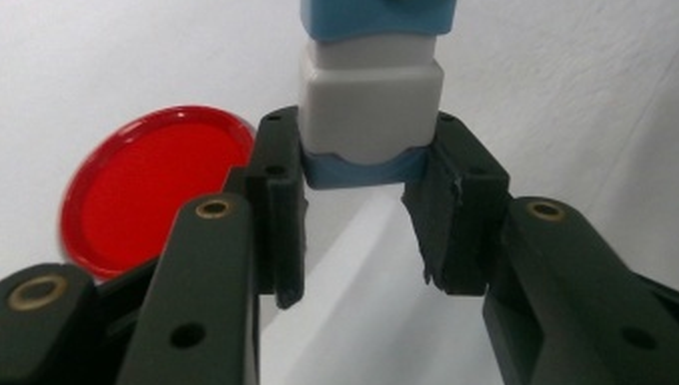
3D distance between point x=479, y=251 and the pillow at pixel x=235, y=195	not found
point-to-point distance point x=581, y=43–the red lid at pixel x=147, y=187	7.3 inches
